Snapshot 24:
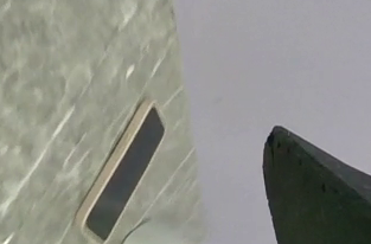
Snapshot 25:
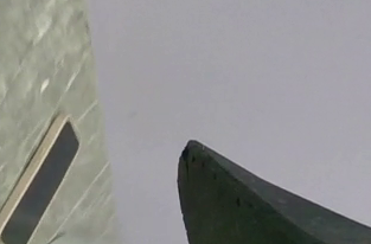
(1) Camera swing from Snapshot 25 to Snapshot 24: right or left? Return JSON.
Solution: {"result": "left"}
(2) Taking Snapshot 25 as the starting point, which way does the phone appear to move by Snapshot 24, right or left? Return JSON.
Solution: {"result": "right"}
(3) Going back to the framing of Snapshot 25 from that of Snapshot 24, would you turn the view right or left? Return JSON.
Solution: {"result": "right"}
